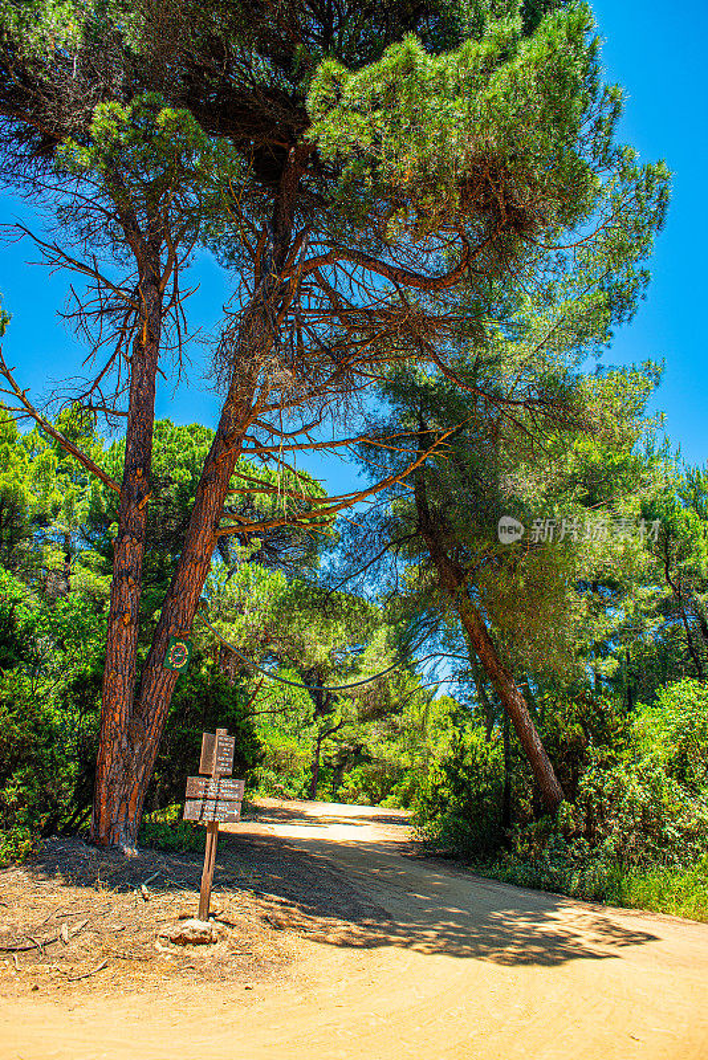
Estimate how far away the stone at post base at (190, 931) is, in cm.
392.0
